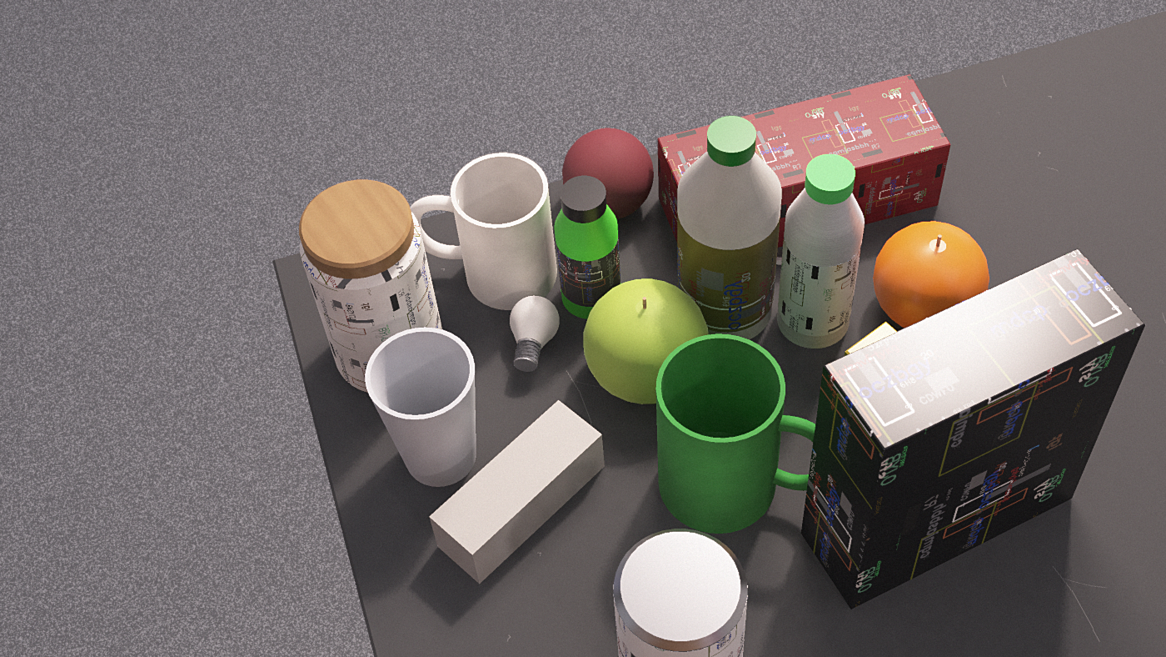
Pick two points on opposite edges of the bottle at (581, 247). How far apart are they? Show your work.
Physical size ≈ 4.2 cm
Endpoints: (556, 250), (618, 244)
Apparent size = sqrt((618 - 556)^2 + (250 - 244)^2) = 62 px
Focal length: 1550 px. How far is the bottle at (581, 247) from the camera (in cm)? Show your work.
Distance = focal length * physical size / apparent size = 1550 * 4.2 / 62 = 105.0 cm
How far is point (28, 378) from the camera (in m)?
2.19
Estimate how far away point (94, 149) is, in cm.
243.9
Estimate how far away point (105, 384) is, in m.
2.18
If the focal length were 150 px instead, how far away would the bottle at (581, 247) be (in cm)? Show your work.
Distance = focal length * physical size / apparent size = 150 * 4.2 / 62 = 10.2 cm
